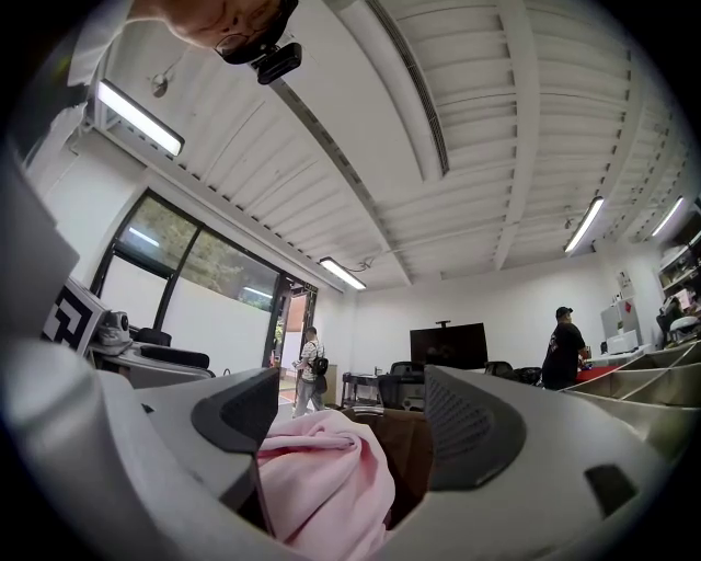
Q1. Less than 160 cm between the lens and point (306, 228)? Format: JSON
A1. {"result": false}

